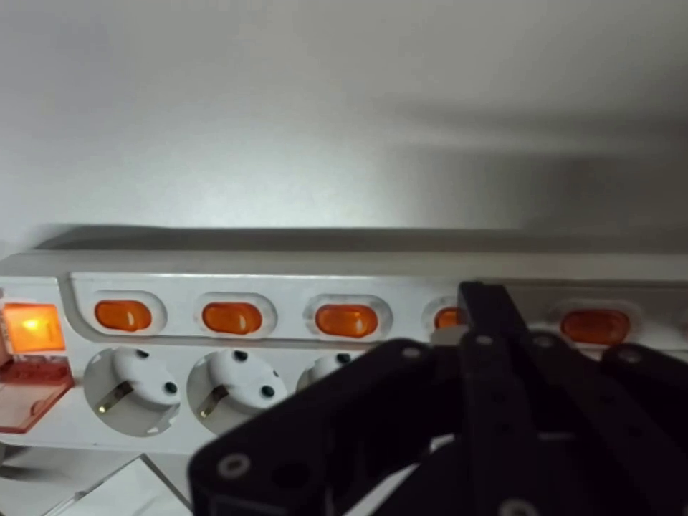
Estimate how far the lit main switch at (33, 327) lies from pixel (550, 77) in the physical scene. (Unit: millimetres) No need to be exact. Use a full sentence. Answer: The distance separating pixel (550, 77) and the lit main switch at (33, 327) is roughly 214 mm.
What's the camera depth reading for pixel (282, 146), in millimetres? No need to be exact. Use a full sentence. Answer: From the lens, pixel (282, 146) is about 209 mm away.
Depth of the lit main switch at (33, 327) from the viewer, in millimetres? No need to be exact. Use a full sentence. Answer: The camera sees the lit main switch at (33, 327) at a depth of 211 mm.
